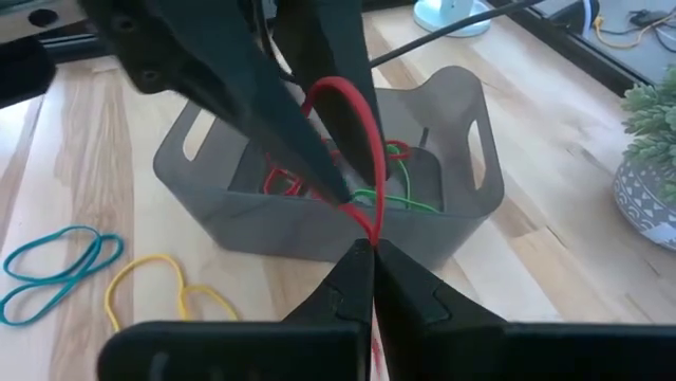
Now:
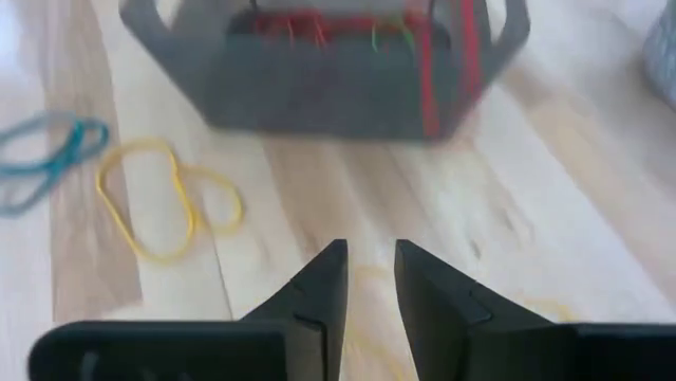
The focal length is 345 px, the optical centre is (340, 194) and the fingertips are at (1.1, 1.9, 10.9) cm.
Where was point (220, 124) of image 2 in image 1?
[227, 244]
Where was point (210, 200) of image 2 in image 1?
[209, 313]
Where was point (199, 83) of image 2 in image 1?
[212, 217]
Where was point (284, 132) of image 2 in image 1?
[285, 253]
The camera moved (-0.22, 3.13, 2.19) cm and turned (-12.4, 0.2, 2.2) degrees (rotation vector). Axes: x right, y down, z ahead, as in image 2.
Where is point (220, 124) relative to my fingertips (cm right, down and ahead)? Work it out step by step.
Match in image 1: (227, 244)
Lens distortion: small
Without the rotation = (227, 244) rotated by (12.4, -0.2, -2.2) degrees = (227, 173)
Shift in y = 173 - 124 = 49 px
Pixels from centre = 173 - 194 = -21 px
Depth = (focal length * move down - pixels from centre * move ahead) / shift = (345 * 3.13 - (-21) * 2.19) / 49 = (1079.85 - (-45.99)) / 49 = 1125.84 / 49 = 23.0 cm
Right of the camera = (x - centre x) * depth / focal length = (220 - 340) * 23.0 / 345 = -8.0 cm
Down from the camera = (y - centre y) * depth / focal length = (124 - 194) * 23.0 / 345 = -4.7 cm
Offset = (right, down, depth) - fingertips = (-8.0, -4.7, 23.0) - (1.1, 1.9, 10.9) = (-9.1, -6.6, 12.1) cm
Between the fingers? no
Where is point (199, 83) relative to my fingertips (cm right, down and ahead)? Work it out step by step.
Match in image 1: (212, 217)
Lens distortion: small
Without the rotation = (212, 217) rotated by (12.4, -0.2, -2.2) degrees = (209, 147)
Shift in y = 147 - 83 = 64 px
Pixels from centre = 147 - 194 = -47 px
Depth = (focal length * move down - pixels from centre * move ahead) / shift = (345 * 3.13 - (-47) * 2.19) / 64 = (1079.85 - (-102.93)) / 64 = 1182.78 / 64 = 18.5 cm
Right of the camera = (x - centre x) * depth / focal length = (199 - 340) * 18.5 / 345 = -7.6 cm
Down from the camera = (y - centre y) * depth / focal length = (83 - 194) * 18.5 / 345 = -6.0 cm
Offset = (right, down, depth) - fingertips = (-7.6, -6.0, 18.5) - (1.1, 1.9, 10.9) = (-8.7, -7.9, 7.6) cm
Between the fingers? no
